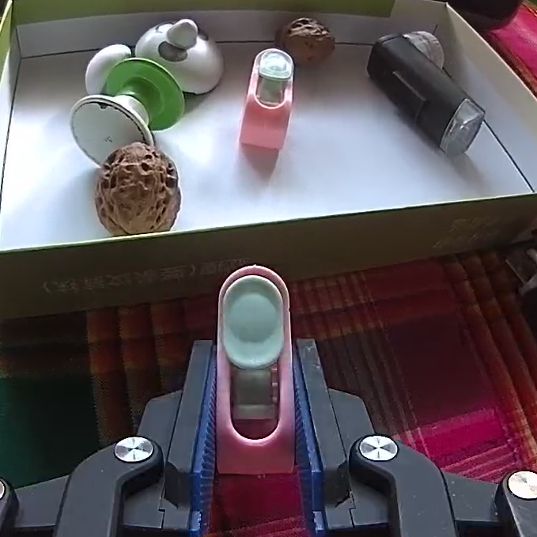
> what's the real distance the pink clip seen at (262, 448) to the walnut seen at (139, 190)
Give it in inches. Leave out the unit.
3.1
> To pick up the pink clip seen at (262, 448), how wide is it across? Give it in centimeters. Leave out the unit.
1.7
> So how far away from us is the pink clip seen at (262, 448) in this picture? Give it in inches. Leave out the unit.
3.9
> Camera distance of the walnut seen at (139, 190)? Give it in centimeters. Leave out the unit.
14.0
